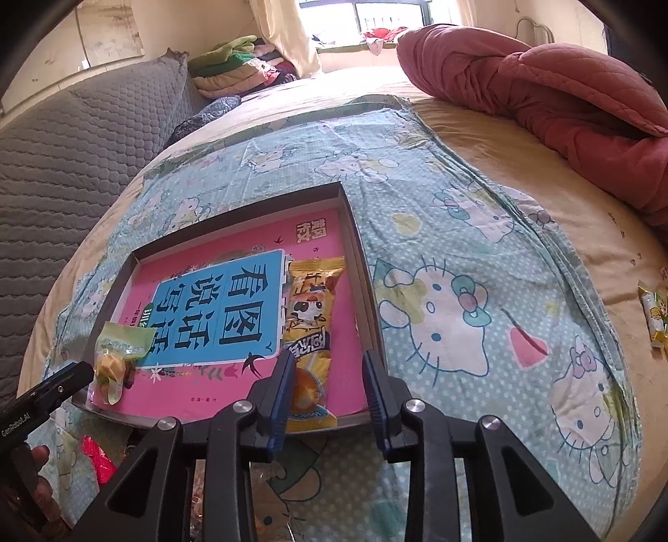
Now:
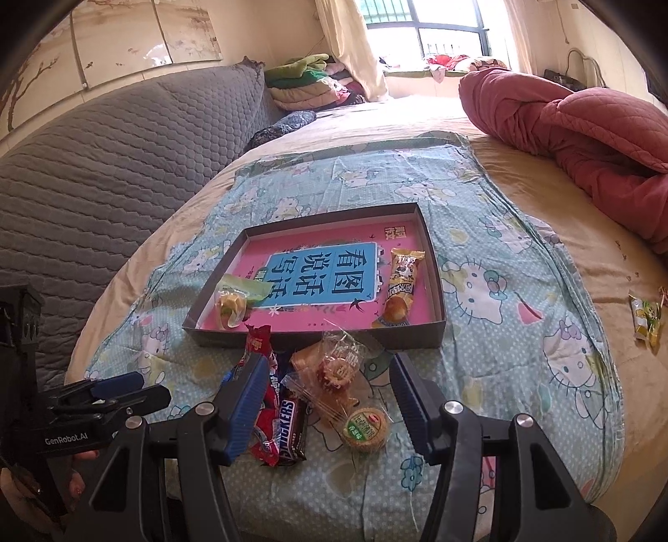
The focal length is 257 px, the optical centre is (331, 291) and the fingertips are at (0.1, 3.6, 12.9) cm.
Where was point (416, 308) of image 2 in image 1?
[341, 369]
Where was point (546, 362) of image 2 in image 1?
[554, 422]
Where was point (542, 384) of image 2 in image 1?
[548, 458]
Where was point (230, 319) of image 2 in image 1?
[110, 390]
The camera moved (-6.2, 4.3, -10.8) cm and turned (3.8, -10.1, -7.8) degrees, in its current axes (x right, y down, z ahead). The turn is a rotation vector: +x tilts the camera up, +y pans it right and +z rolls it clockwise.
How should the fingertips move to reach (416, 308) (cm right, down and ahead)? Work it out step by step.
In image 1: (341, 369)
Lens distortion: small
Corrected for the turn = (341, 369) rotated by (-3.8, 10.1, 7.8) degrees = (375, 394)
Parallax in y = 394 − 308 = 86 px
Pixels from centre = 394 − 291 = 103 px
Depth = (focal length × move down − pixels from centre × move ahead) ÷ parallax = (257 × 4.3 − 103 × (-10.8)) ÷ 86 = (1105.1 − (-1112.4)) ÷ 86 = 2217.5 ÷ 86 = 25.8 cm
Right of the camera ≈ 8.9 cm
Down from the camera ≈ 1.8 cm
From the fingertips = (right, down, depth) − fingertips = (8.9, 1.8, 25.8) − (0.1, 3.6, 12.9) = (8.8, -1.8, 12.9) cm
Between the fingers? no
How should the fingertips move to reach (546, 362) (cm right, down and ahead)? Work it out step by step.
In image 1: (554, 422)
Lens distortion: too large to triangulate
Depth ≈ 17.3 cm
Right of the camera ≈ 20.5 cm
Down from the camera ≈ 6.7 cm
From the fingertips = (right, down, depth) − fingertips = (20.5, 6.7, 17.3) − (0.1, 3.6, 12.9) = (20.4, 3.1, 4.4) cm
Between the fingers? no
